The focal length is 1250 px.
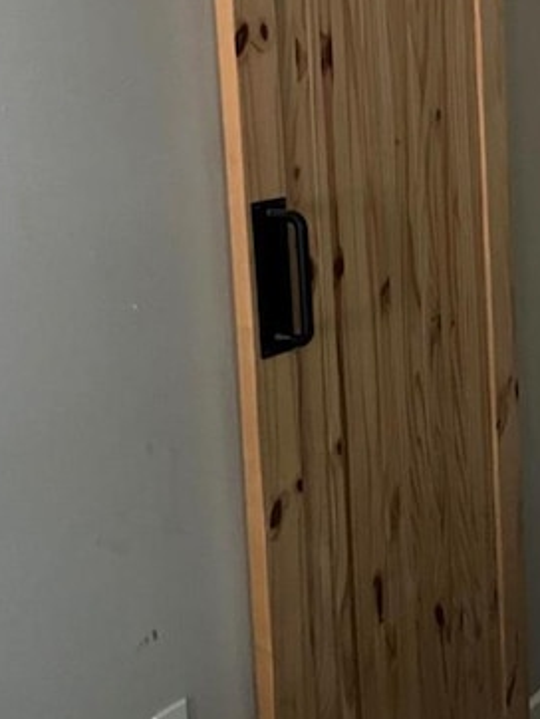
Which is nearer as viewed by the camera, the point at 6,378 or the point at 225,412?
the point at 6,378

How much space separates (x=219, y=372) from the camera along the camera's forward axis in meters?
2.05

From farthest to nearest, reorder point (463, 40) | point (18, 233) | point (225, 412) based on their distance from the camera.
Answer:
point (463, 40) → point (225, 412) → point (18, 233)

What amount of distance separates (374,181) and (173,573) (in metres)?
0.77

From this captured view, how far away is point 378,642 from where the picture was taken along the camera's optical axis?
2380 millimetres

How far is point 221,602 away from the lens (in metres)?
2.10

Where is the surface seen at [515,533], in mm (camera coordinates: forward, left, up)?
(2768, -541, -381)

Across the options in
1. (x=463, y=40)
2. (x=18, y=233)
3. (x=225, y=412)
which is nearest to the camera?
(x=18, y=233)

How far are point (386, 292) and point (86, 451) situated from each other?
28.0 inches

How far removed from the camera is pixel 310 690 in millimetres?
2231

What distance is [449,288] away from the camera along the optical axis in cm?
250

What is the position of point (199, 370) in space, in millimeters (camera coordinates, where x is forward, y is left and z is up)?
(2010, 109, -15)

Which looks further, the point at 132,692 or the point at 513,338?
the point at 513,338

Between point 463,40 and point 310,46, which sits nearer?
point 310,46

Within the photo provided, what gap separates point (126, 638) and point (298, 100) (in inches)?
35.0

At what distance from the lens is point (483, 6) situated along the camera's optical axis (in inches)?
98.3

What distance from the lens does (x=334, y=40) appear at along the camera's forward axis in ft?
7.02

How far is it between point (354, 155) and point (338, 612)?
0.81 meters

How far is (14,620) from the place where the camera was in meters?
1.79

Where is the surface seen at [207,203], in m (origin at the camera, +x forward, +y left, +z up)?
(1.98, 0.10, 0.25)

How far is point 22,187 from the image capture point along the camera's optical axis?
1.73 metres

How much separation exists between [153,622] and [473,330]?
3.14 feet

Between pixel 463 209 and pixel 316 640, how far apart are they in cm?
89
